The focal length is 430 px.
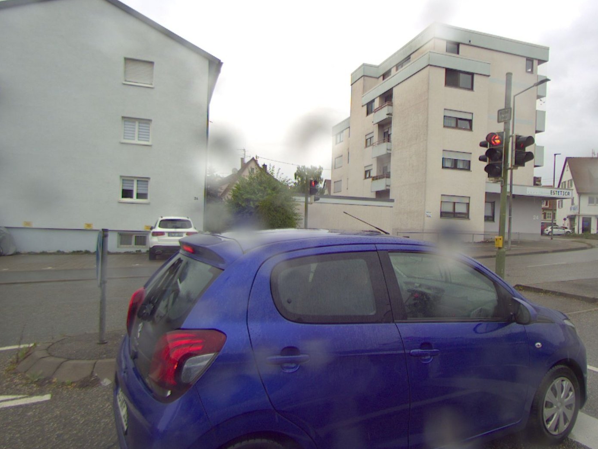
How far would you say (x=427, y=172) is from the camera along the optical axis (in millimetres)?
28977

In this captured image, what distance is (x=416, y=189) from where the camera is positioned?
29.6m

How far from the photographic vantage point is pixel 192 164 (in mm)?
20895

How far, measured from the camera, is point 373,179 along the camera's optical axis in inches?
1385

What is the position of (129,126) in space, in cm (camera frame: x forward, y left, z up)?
(2036, 788, 440)

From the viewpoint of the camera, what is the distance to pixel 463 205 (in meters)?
30.0

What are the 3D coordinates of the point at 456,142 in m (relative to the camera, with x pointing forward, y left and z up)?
(29.62, -11.21, 5.59)

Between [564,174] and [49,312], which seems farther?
[564,174]

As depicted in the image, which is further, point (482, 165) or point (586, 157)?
point (586, 157)

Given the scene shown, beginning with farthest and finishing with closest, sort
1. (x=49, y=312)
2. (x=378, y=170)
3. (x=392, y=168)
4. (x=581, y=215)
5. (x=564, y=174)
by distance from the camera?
(x=564, y=174)
(x=581, y=215)
(x=378, y=170)
(x=392, y=168)
(x=49, y=312)

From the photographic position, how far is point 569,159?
6973cm

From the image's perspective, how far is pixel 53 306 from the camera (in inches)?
752

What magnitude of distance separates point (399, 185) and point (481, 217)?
20.5 ft

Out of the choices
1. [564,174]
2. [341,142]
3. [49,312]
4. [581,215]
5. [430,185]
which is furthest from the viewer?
[564,174]

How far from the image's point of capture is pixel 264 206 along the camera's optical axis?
16709 mm

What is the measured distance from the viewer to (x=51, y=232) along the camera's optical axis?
1931 centimetres

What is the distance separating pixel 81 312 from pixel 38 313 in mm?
1681

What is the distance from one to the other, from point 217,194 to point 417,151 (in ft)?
133

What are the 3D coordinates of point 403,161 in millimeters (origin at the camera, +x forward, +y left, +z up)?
(31464, -7826, 4482)

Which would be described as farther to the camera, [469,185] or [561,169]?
[561,169]

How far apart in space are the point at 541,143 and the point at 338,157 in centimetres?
2185

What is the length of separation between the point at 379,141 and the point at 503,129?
26.9 metres

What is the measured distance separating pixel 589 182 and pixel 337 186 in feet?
148
